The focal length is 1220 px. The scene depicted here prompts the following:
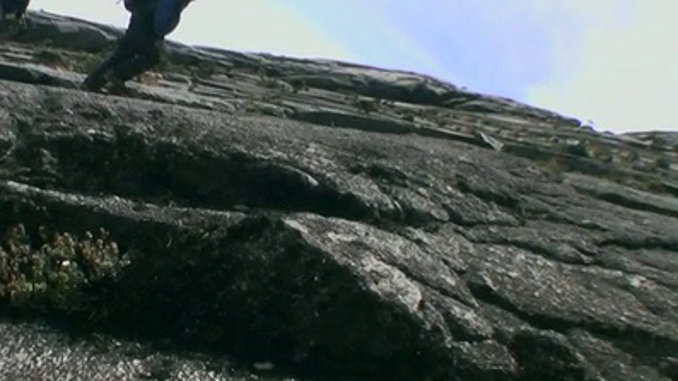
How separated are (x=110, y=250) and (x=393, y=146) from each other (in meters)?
4.90

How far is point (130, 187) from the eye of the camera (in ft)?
36.6

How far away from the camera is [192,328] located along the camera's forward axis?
32.1 feet

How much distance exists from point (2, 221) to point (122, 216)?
100 cm

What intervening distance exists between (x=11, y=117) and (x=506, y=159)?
7662 millimetres

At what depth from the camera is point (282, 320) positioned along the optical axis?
980 centimetres

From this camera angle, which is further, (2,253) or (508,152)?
(508,152)

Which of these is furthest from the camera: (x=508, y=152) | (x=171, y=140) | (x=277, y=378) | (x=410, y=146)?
(x=508, y=152)

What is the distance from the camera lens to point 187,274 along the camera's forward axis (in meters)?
10.1

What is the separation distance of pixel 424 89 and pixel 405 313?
1911 cm

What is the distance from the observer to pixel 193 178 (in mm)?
11431

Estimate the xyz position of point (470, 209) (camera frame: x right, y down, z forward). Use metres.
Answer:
(1.38, 0.20, 12.86)

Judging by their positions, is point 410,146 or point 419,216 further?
point 410,146

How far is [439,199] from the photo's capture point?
1259cm

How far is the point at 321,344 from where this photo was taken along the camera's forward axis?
970cm

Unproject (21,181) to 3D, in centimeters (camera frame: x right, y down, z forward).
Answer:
(-283, -8, 1073)

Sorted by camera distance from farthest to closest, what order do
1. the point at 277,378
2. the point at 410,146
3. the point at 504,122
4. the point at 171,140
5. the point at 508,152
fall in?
the point at 504,122, the point at 508,152, the point at 410,146, the point at 171,140, the point at 277,378

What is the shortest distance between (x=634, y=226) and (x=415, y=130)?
596cm

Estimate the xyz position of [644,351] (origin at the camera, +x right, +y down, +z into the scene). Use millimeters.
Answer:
(2703, 1422, 10872)

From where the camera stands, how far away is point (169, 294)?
9938 mm

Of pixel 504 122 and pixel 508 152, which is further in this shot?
pixel 504 122

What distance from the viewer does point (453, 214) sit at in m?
12.5

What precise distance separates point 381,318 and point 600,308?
8.45ft
